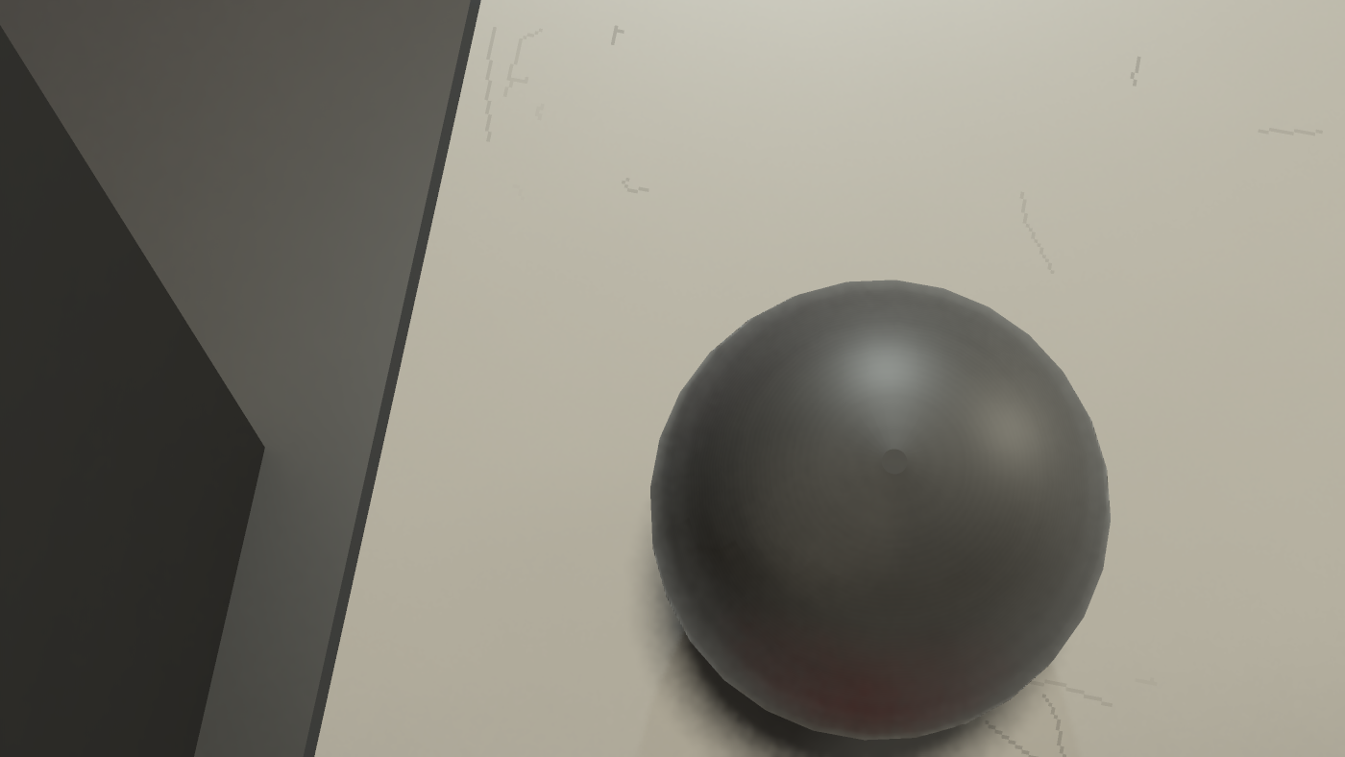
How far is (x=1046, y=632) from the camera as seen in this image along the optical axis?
1.388 feet

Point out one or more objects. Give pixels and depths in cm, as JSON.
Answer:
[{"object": "ball", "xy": [879, 509], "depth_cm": 40.8}]

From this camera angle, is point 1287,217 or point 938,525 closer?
point 938,525

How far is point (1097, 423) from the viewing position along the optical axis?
479 mm

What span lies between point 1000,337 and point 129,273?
2.327ft

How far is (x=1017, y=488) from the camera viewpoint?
0.413 metres

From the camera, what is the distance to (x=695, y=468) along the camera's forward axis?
42.3 centimetres

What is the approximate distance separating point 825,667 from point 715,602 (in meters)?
0.018

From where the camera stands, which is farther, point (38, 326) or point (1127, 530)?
point (38, 326)

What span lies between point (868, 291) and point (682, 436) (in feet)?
0.110

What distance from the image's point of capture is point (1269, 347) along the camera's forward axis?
0.482 m

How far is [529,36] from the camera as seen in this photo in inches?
19.45

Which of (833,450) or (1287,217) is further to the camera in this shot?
(1287,217)

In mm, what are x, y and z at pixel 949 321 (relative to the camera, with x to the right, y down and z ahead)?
(39, -8, 424)

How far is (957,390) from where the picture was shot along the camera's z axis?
0.415 m

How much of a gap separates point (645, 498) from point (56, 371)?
0.574 m

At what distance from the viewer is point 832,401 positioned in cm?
41.4

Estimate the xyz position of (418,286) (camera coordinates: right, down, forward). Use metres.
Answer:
(-0.041, -0.015, 0.484)
